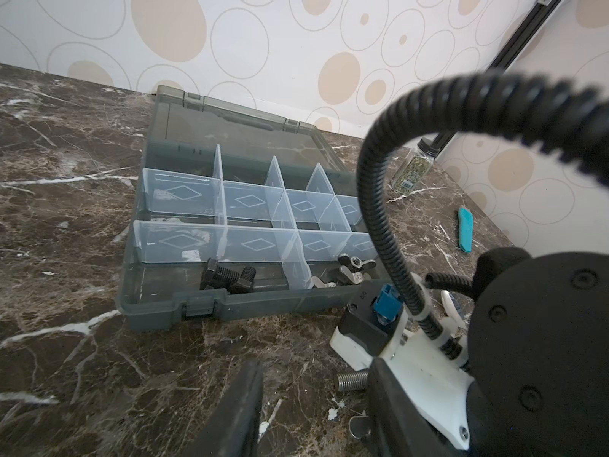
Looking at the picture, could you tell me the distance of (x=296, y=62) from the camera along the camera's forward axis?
522mm

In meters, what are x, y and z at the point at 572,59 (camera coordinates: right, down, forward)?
(0.607, -0.358, 0.556)

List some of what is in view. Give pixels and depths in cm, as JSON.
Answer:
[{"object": "silver screw", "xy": [351, 381], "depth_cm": 23.9}, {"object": "containers", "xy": [188, 193], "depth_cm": 28.4}]

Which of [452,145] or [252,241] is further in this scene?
[452,145]

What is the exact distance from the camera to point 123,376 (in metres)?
0.20

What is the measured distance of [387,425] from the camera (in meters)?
0.07

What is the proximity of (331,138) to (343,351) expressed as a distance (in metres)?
0.51

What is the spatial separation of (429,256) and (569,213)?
421mm

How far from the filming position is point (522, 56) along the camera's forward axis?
2.090 feet

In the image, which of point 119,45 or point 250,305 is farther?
point 119,45

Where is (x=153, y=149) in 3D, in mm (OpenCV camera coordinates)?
(-173, -85, 301)

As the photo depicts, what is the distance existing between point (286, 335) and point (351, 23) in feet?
1.80

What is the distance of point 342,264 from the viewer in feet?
1.10

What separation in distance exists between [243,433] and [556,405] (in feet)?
0.29

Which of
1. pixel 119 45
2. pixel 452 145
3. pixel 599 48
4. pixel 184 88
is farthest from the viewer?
pixel 452 145

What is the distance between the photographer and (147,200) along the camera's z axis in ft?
0.90

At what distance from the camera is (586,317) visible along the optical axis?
0.07 metres

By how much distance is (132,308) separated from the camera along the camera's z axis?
183mm
